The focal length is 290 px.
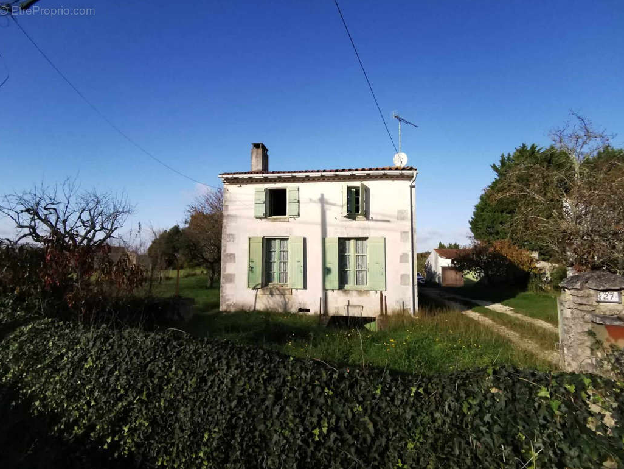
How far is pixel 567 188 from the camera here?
47.1 ft

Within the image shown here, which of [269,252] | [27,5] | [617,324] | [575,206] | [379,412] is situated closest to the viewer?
[379,412]

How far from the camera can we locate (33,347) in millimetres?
4358

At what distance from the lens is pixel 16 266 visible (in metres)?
6.12

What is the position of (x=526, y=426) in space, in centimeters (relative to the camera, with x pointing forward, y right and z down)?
(188, 138, 123)

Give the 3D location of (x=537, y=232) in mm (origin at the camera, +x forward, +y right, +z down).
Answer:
(14379, 11111, -80)

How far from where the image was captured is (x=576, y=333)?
4294 millimetres

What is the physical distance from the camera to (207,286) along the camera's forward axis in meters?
18.7

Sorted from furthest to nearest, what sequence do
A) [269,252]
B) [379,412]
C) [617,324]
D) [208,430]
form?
[269,252] > [617,324] > [208,430] > [379,412]

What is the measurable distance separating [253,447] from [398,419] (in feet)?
4.30

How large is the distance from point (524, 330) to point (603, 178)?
30.1ft

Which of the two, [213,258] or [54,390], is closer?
[54,390]

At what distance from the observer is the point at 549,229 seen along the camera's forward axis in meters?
13.1

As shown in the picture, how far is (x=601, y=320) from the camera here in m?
3.79

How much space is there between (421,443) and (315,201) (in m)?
8.36

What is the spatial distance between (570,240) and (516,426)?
1440 centimetres

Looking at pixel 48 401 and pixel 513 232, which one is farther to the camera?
pixel 513 232

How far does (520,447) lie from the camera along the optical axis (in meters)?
1.87

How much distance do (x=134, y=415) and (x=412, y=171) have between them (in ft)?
29.6

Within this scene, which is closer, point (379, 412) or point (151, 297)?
point (379, 412)

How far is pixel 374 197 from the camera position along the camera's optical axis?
977 centimetres

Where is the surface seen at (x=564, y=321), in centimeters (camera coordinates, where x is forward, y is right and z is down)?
(457, 395, 136)

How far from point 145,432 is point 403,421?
2696 millimetres
